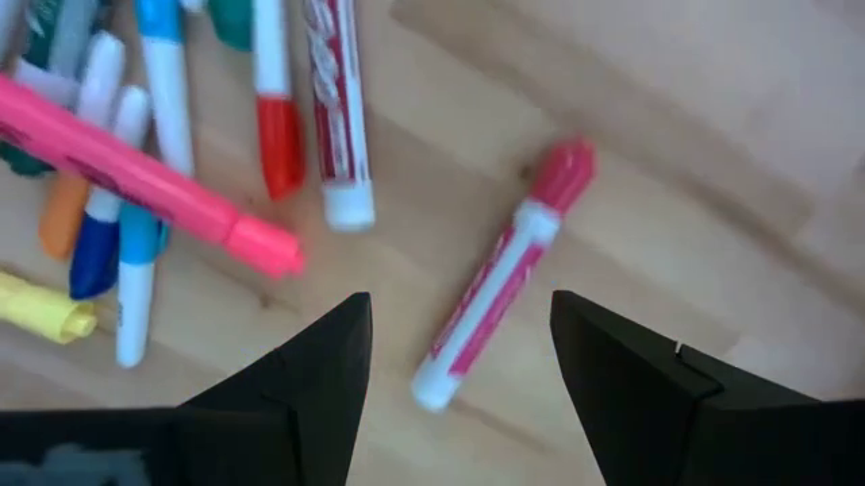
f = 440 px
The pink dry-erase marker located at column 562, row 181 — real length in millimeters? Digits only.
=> 123
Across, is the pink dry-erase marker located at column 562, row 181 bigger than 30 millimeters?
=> no
